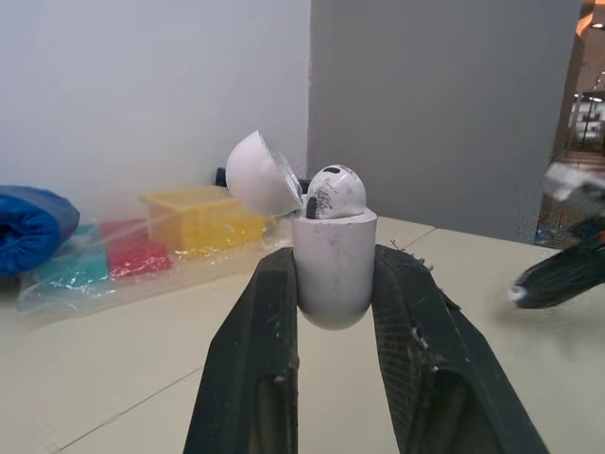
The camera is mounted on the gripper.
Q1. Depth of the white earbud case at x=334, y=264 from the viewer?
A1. About 8.2 cm

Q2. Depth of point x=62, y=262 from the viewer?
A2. About 42.3 cm

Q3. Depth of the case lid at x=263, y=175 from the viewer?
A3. About 8.5 cm

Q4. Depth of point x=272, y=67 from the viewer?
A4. About 86.0 cm

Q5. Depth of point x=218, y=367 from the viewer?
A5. About 6.1 cm

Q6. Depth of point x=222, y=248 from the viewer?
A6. About 54.7 cm

